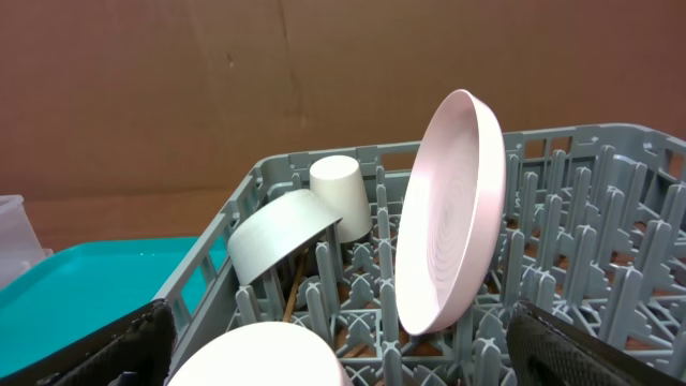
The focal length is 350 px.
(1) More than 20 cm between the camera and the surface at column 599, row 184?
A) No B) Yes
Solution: B)
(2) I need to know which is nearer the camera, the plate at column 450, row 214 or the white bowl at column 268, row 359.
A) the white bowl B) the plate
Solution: A)
